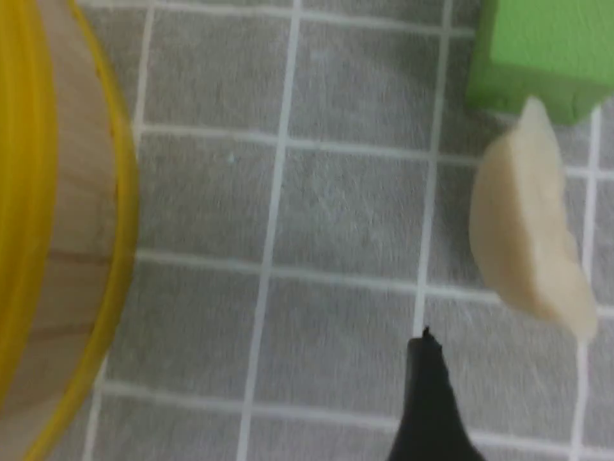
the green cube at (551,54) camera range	15.0 cm.
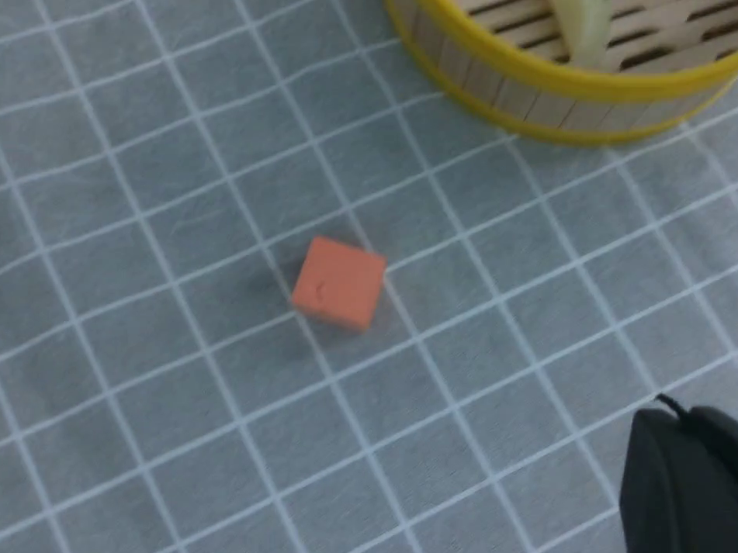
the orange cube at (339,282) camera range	33.0 cm.
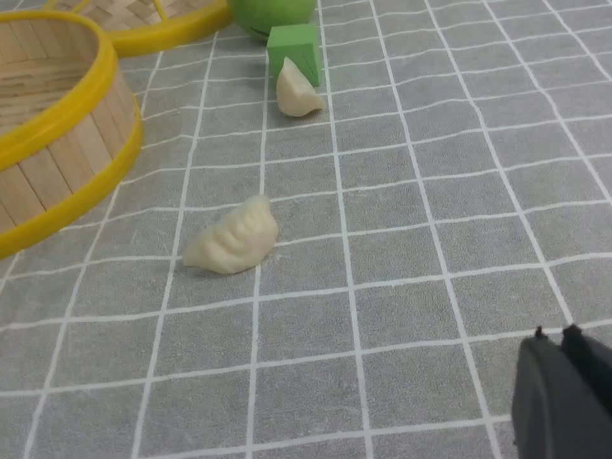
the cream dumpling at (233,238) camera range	30.2 cm.
